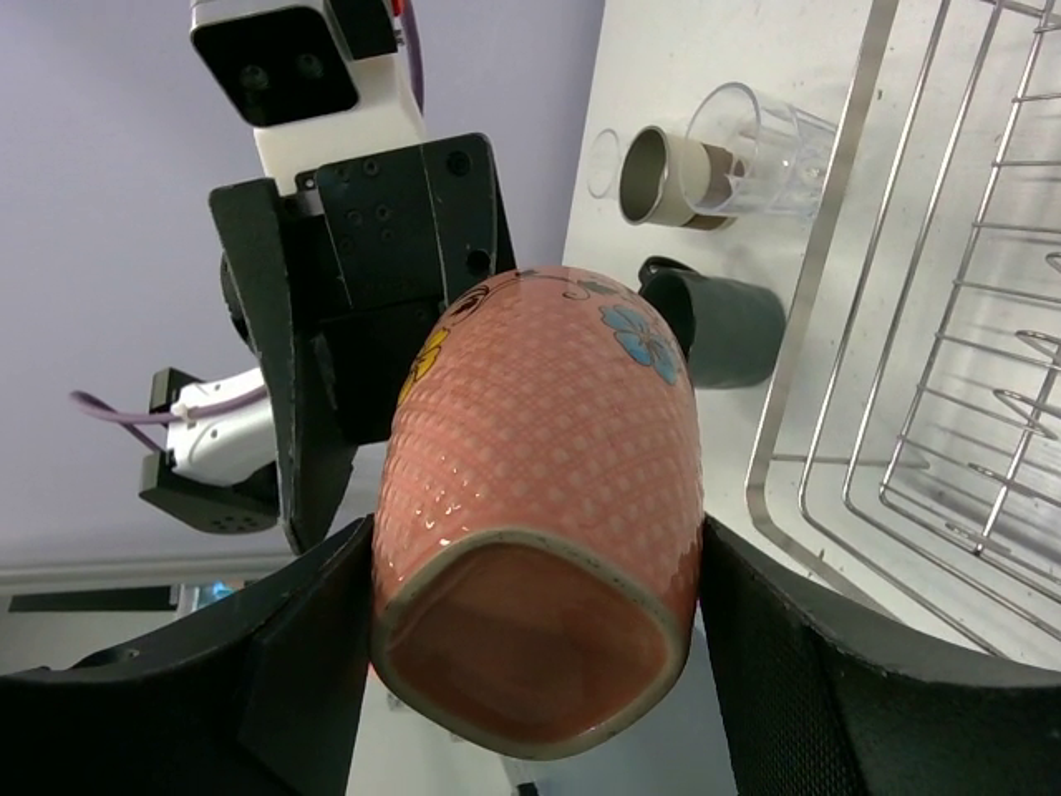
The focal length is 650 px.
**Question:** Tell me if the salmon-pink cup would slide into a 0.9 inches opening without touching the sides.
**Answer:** no

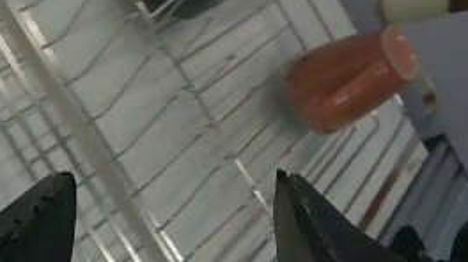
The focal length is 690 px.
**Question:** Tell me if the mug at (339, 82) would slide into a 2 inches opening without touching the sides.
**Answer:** no

